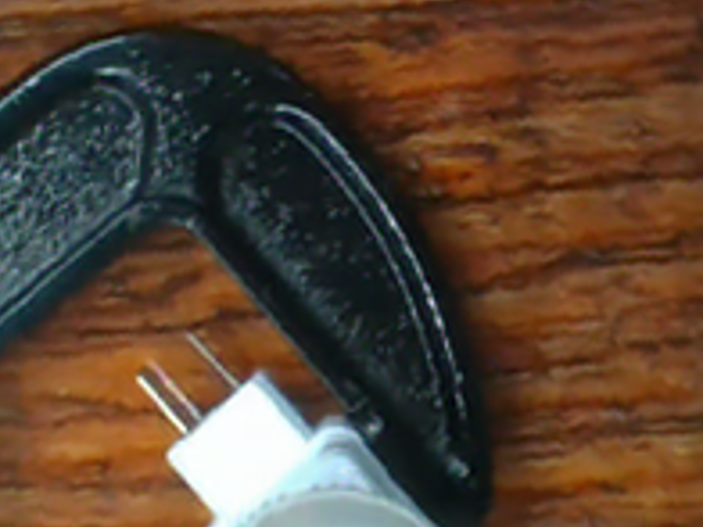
Depth reading at point [213, 478], in centimeters?
About 35.6 cm.
Camera distance of point [48, 59], in centimeters?
About 35.7 cm.
how far is point [26, 227] from point [263, 19] in real life
(Unit: centimeters)
About 7.0 cm.
Please tell me the depth of point [263, 19] as seen from the camera. (Unit: centimeters)
About 36.5 cm.
